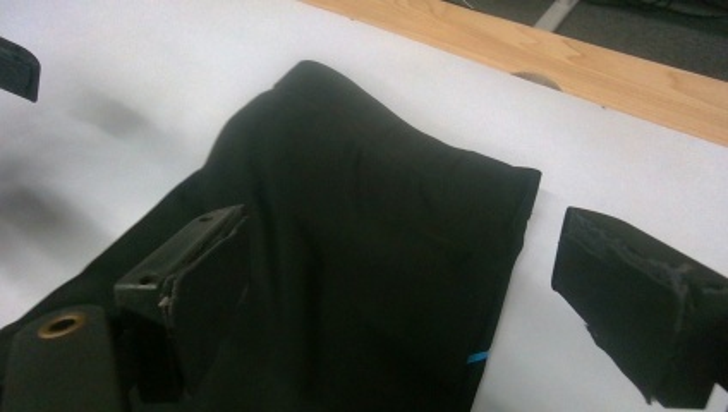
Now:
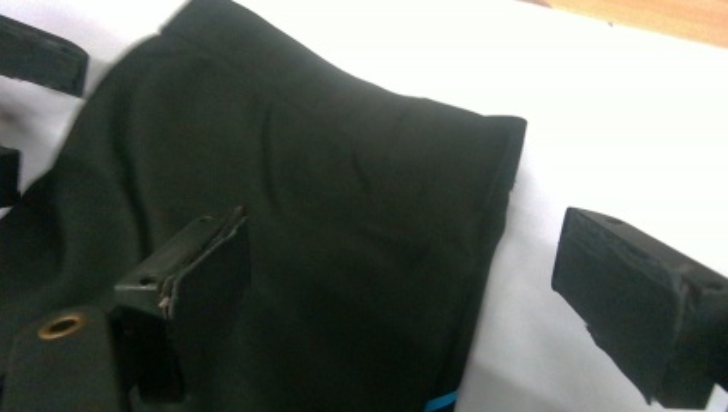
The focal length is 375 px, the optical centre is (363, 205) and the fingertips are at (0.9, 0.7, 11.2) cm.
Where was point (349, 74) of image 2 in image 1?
[418, 130]
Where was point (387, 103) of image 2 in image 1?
[445, 152]
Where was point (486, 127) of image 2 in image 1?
[513, 174]
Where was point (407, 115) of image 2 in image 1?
[459, 162]
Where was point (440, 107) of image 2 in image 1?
[482, 158]
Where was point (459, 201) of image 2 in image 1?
[493, 223]
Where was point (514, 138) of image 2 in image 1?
[532, 183]
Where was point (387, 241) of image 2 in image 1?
[441, 251]
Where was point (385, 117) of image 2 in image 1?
[443, 161]
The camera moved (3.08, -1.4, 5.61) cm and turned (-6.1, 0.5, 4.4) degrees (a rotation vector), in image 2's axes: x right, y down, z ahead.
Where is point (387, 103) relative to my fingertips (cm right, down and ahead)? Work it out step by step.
In image 1: (445, 152)
Lens distortion: small
Corrected for the turn = (445, 152) rotated by (6.1, -0.5, -4.4) degrees = (437, 104)
Shift in x = 437 − 387 = 50 px
Pixels from centre = 437 − 363 = 74 px
Depth = (focal length × move right − pixels from centre × move ahead) / shift = (375 × 3.08 − 74 × 5.61) / 50 = (1155 − 415.14) / 50 = 739.86 / 50 = 14.8 cm
Right of the camera = (x − centre x) × depth / focal length = (387 − 363) × 14.8 / 375 = 0.9 cm
Down from the camera = (y − centre y) × depth / focal length = (103 − 205) × 14.8 / 375 = -4.0 cm
Offset = (right, down, depth) − fingertips = (0.9, -4.0, 14.8) − (0.9, 0.7, 11.2) = (0.0, -4.7, 3.6) cm
Is that point where the fingertips would close? no
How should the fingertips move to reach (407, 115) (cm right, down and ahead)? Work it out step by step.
In image 1: (459, 162)
Lens distortion: small
Corrected for the turn = (459, 162) rotated by (6.1, -0.5, -4.4) degrees = (452, 114)
Shift in x = 452 − 407 = 45 px
Pixels from centre = 452 − 363 = 89 px
Depth = (focal length × move right − pixels from centre × move ahead) / shift = (375 × 3.08 − 89 × 5.61) / 45 = (1155 − 499.29) / 45 = 655.71 / 45 = 14.6 cm
Right of the camera = (x − centre x) × depth / focal length = (407 − 363) × 14.6 / 375 = 1.7 cm
Down from the camera = (y − centre y) × depth / focal length = (115 − 205) × 14.6 / 375 = -3.5 cm
Offset = (right, down, depth) − fingertips = (1.7, -3.5, 14.6) − (0.9, 0.7, 11.2) = (0.8, -4.2, 3.4) cm
Is that point where the fingertips would close? no
